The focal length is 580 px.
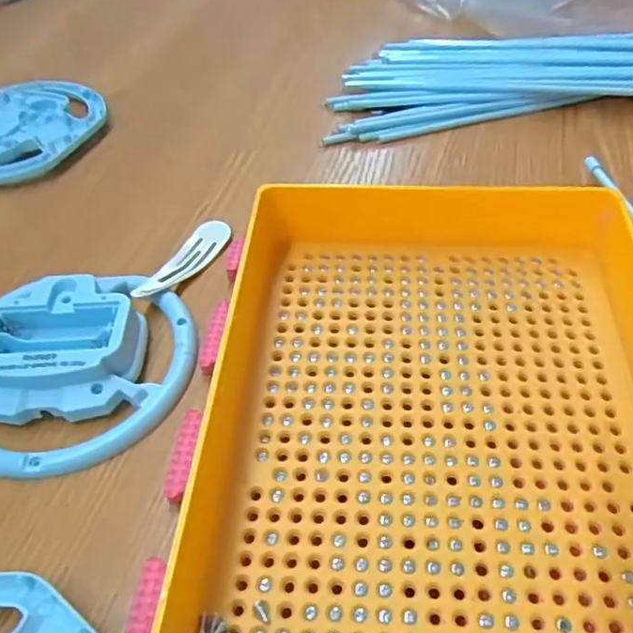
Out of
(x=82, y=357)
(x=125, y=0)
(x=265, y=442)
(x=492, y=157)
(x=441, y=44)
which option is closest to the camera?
(x=265, y=442)

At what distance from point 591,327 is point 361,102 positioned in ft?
0.710

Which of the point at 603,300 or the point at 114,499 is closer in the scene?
the point at 114,499

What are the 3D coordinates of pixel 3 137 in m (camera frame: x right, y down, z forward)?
(-0.186, -0.105, 0.363)

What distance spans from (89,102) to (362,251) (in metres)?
0.231

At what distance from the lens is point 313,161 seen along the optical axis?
13.52 inches

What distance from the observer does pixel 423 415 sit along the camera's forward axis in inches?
7.85

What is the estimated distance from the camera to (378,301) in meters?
0.238

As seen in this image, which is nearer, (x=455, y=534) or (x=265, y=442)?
(x=455, y=534)

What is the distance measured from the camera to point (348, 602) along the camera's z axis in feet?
0.527

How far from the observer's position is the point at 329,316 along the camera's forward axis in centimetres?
23.4

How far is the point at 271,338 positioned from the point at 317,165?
148 mm

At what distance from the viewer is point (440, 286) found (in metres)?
0.241

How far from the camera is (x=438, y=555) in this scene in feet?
0.547

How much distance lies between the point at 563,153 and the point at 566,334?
15.8cm

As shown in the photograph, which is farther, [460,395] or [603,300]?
[603,300]

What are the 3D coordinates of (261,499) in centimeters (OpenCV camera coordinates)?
(-1.8, 5.9, 18.5)

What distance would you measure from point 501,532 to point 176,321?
0.159 meters

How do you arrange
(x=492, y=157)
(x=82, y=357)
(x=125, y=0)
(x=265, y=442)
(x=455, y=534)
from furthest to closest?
(x=125, y=0)
(x=492, y=157)
(x=82, y=357)
(x=265, y=442)
(x=455, y=534)

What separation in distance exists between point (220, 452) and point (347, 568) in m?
0.060

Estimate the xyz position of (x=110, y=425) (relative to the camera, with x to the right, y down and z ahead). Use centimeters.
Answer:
(-7.9, 4.3, 22.6)

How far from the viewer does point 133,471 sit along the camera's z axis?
0.712 feet

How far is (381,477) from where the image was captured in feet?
0.608
